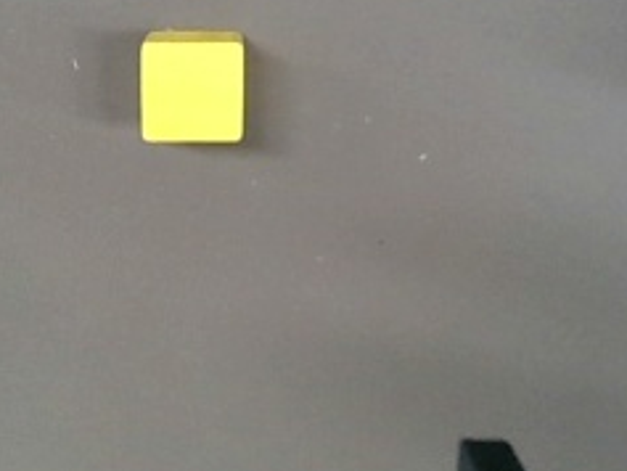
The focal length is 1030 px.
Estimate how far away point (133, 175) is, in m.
0.559
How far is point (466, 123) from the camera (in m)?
0.548
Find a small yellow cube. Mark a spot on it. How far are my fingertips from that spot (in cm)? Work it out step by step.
Where the fingertips would meet: pixel (166, 464), depth ≈ 16.4 cm
Small yellow cube: pixel (189, 67), depth ≈ 49.8 cm
Forward = object depth - fingertip depth = 49.8 - 16.4 = 33.4 cm
Right of the fingertips ≈ -1.1 cm
Down from the fingertips ≈ -7.1 cm
Total distance = √(forward² + right² + down²) = √(33.4² + (-1.1)² + (-7.1)²) = 34.2 cm
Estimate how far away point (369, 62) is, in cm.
54.4
